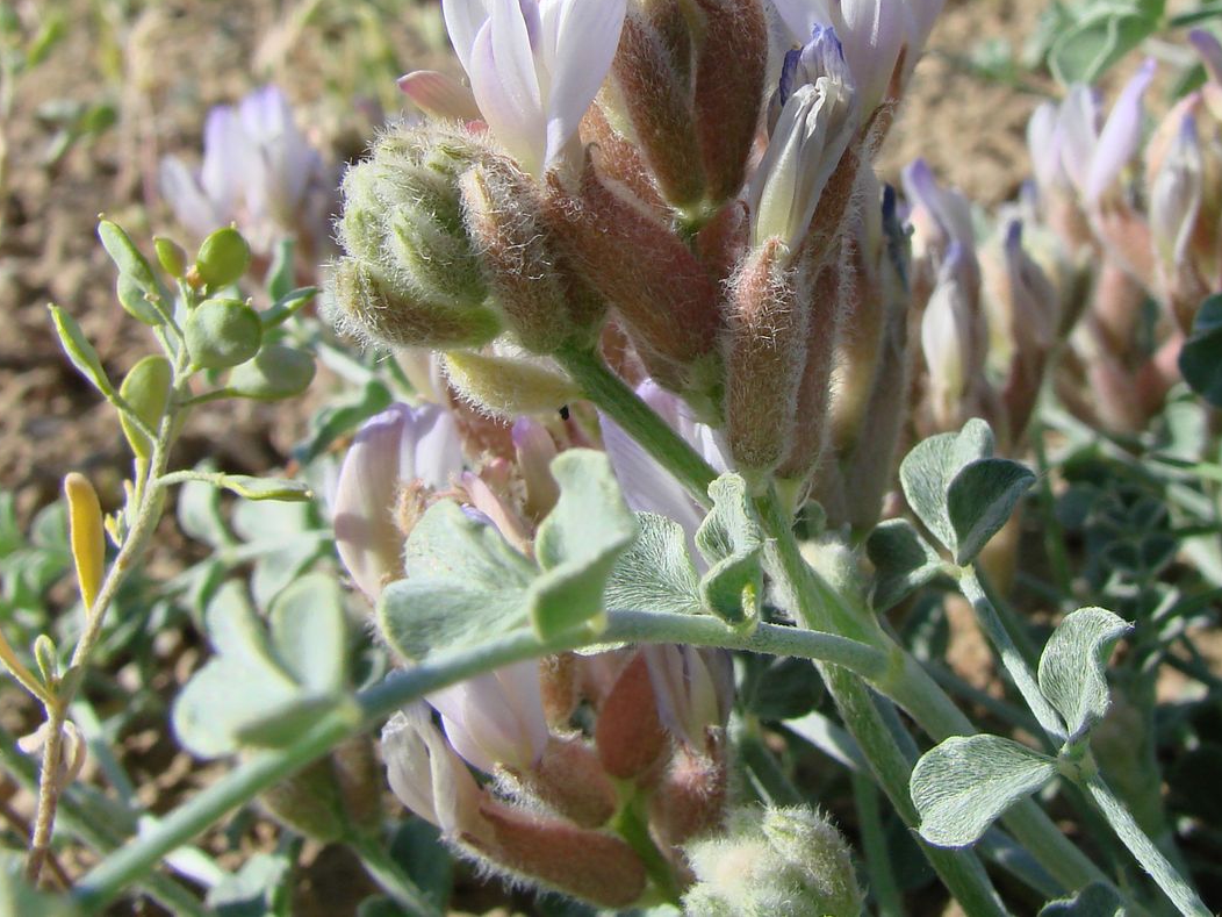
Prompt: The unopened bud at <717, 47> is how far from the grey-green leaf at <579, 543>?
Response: Just about 1.6 inches.

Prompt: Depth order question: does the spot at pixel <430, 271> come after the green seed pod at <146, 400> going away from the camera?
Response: nope

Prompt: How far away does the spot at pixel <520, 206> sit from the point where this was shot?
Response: 5.7 inches, roughly.

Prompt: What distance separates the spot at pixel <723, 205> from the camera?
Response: Its depth is about 6.1 inches.

